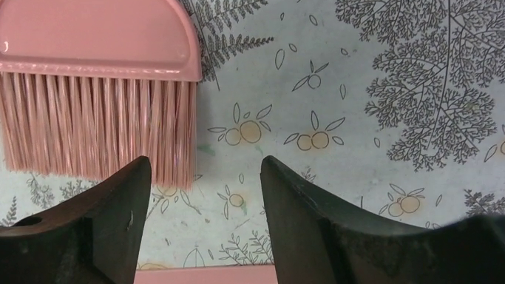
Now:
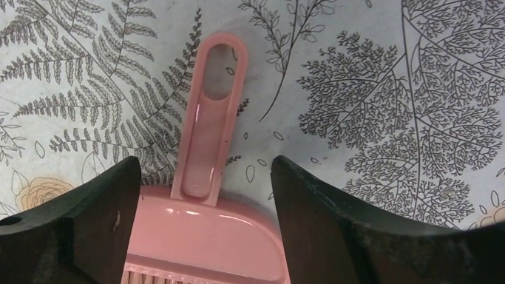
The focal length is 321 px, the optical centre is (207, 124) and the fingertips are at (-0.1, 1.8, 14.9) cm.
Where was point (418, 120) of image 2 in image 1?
[451, 20]
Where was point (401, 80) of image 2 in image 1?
out of view
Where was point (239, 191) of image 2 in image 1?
[265, 78]
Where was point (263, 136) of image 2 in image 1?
[299, 18]
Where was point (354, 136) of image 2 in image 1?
[386, 29]
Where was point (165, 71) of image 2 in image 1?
out of view
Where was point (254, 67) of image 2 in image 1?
out of view
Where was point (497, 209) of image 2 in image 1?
out of view
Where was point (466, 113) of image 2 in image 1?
[501, 17]
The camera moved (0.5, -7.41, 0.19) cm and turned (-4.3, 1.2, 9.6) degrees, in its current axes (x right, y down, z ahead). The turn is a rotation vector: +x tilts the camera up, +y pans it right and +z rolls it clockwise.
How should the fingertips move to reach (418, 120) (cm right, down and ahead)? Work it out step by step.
Same point in image 1: (451, 20)
Lens distortion: small
Corrected for the turn = (451, 20) rotated by (4.3, -1.2, -9.6) degrees = (425, -45)
Parallax in y = -45 - 120 = -165 px
Pixels from centre = -45 - 124 = -169 px
Depth = (focal length * move down - pixels from centre * move ahead) / parallax = (321 * (-7.41) - (-169) * 0.19) / (-165) = (-2378.61 - (-32.11)) / (-165) = -2346.5 / (-165) = 14.2 cm
Right of the camera: about 9.5 cm
Down from the camera: about -0.1 cm
Offset = (right, down, depth) - fingertips = (9.5, -0.1, 14.2) - (-0.1, 1.8, 14.9) = (9.6, -1.9, -0.7) cm
Between the fingers? no
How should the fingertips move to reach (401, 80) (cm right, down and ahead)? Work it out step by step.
Same point in image 1: out of view, so can't triangulate
Depth by eye: about 13.3 cm
Right of the camera = (x - centre x) * depth / focal length = (401 - 207) * 13.3 / 321 = 8.0 cm
Down from the camera = (y - centre y) * depth / focal length = (80 - 124) * 13.3 / 321 = -1.8 cm
Offset = (right, down, depth) - fingertips = (8.0, -1.8, 13.3) - (-0.1, 1.8, 14.9) = (8.1, -3.6, -1.6) cm
Between the fingers? no
